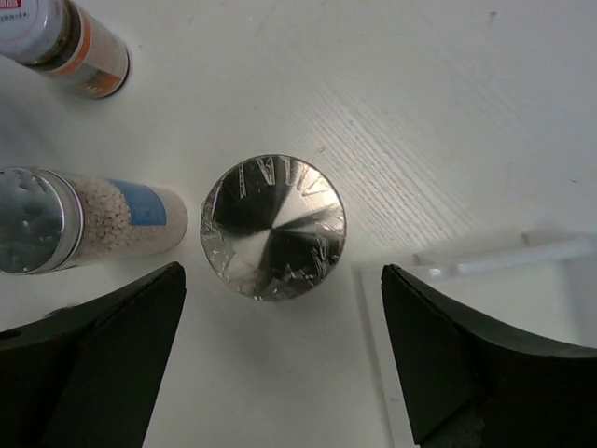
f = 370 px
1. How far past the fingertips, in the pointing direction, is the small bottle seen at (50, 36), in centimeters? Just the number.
17.6
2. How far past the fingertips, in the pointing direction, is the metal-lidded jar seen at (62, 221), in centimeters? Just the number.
3.8
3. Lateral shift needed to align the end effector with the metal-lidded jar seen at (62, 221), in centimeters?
11.5 left
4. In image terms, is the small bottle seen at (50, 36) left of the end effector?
Yep
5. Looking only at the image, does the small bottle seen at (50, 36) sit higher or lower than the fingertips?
Higher
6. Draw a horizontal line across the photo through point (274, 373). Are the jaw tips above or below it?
Above
